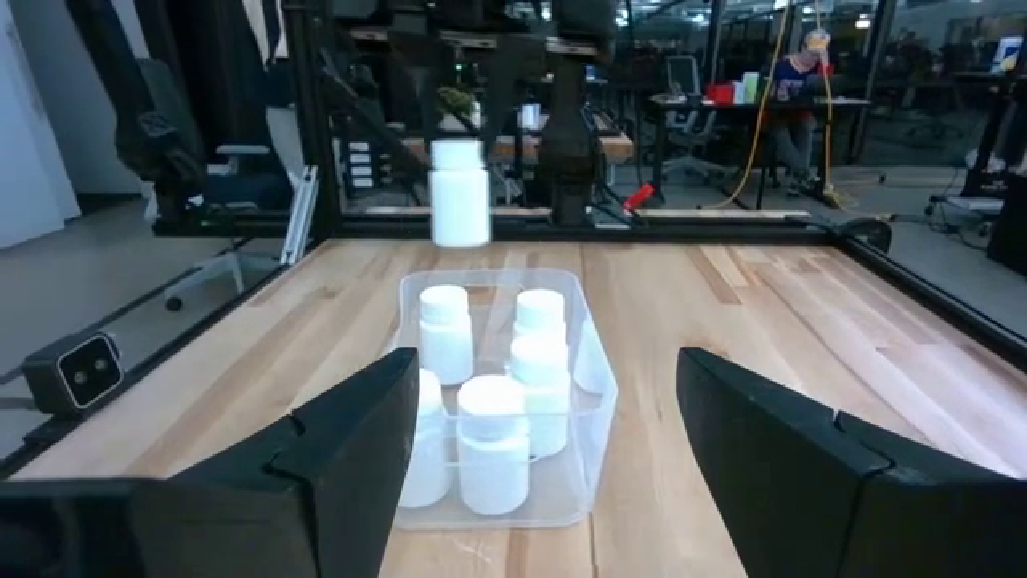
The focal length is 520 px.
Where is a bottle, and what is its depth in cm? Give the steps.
Position in the image: (493, 456)
Endpoints: (493, 376), (493, 514)
Size in pixels = 514 − 376 = 138 px
True size ≈ 7.3 cm
Distance from the camera = focal length × true size / size in pixels = 520 × 7.3 / 138 = 27.5 cm
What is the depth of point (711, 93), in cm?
328.6
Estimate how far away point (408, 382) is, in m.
0.095
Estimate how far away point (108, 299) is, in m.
2.377
